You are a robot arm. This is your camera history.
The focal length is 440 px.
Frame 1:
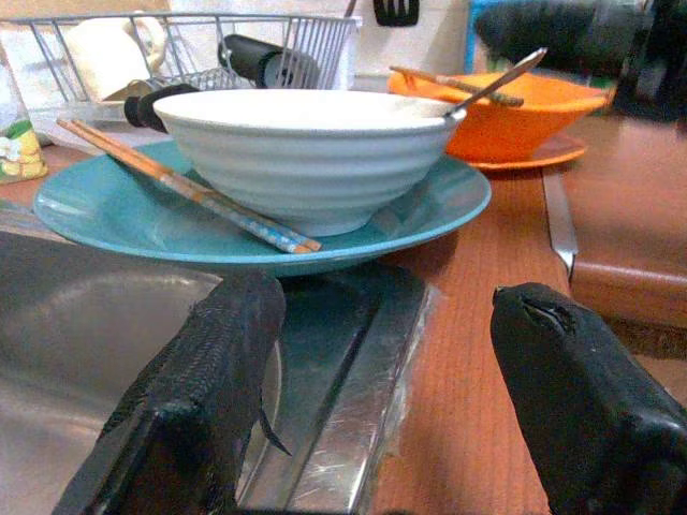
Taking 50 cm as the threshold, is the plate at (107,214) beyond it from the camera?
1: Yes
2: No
2
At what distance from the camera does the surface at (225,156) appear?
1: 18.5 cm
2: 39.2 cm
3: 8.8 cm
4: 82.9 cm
1
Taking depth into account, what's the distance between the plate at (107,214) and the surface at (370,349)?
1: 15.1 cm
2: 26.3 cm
1
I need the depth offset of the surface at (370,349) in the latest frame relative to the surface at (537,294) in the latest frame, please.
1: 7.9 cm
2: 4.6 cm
1
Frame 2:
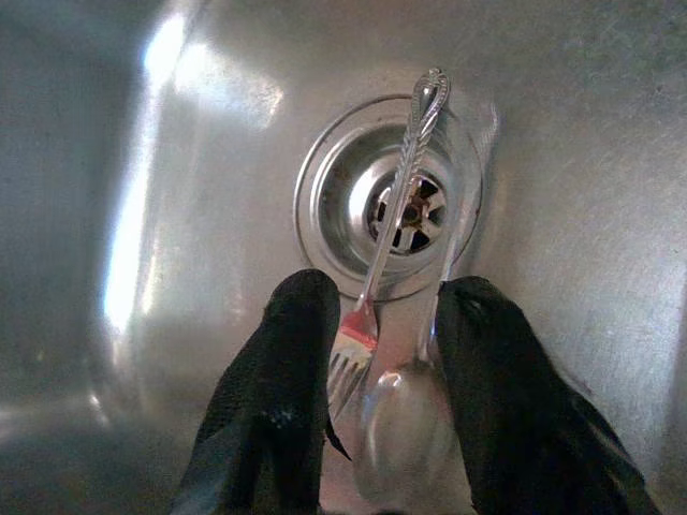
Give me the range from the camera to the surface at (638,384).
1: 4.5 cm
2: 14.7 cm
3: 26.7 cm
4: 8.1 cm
2
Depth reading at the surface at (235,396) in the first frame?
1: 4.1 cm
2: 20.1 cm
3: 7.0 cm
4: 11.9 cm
3
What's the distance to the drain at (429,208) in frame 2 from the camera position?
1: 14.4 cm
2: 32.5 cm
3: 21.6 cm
3
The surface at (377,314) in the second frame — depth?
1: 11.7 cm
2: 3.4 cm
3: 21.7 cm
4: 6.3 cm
3
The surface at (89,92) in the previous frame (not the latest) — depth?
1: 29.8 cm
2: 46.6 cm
2
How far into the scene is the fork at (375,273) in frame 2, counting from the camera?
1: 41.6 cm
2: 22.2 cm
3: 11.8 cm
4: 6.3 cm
2
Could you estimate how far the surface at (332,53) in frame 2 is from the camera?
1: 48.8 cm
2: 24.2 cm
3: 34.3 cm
2
